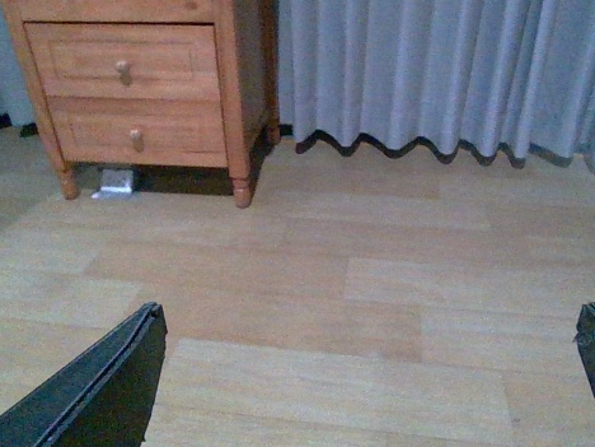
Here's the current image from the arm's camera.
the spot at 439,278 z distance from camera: 93 centimetres
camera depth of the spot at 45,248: 105 centimetres
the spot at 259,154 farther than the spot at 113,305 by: 46 centimetres
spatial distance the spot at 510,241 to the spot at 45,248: 95 centimetres
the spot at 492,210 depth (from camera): 111 centimetres
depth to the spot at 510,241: 102 centimetres
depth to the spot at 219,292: 92 centimetres
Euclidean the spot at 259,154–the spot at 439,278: 63 centimetres
